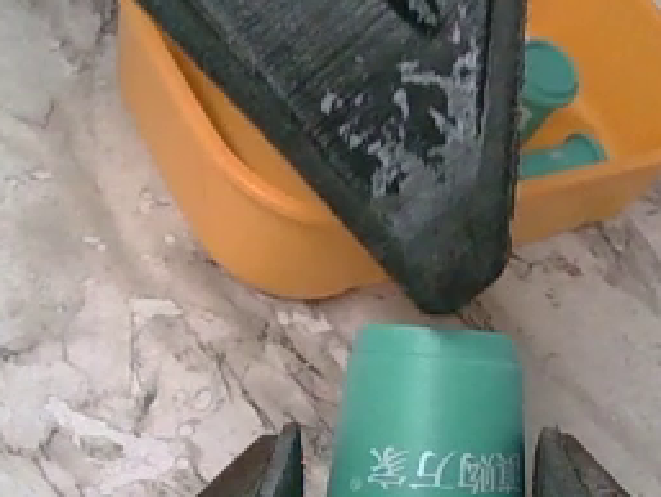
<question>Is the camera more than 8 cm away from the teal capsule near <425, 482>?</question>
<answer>yes</answer>
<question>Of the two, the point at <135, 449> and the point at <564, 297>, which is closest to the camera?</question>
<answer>point at <135, 449></answer>
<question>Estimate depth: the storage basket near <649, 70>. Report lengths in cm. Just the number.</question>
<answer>46.4</answer>
